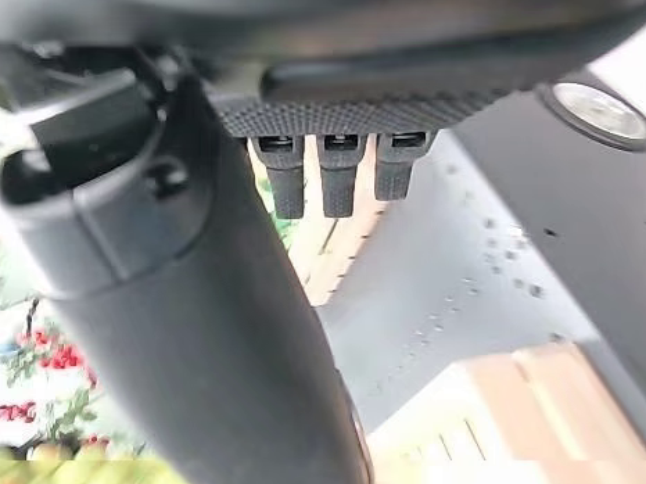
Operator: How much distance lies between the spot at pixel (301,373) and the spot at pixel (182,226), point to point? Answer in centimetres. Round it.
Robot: About 4 centimetres.
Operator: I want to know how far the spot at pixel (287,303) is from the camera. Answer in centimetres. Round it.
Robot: About 7 centimetres.
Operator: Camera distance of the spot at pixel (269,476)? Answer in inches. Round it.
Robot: About 3 inches.
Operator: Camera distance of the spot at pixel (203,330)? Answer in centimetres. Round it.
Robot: About 6 centimetres.
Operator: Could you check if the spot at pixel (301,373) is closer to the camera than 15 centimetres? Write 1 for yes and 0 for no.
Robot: 1
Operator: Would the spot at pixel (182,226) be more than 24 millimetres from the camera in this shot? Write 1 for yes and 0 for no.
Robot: 1
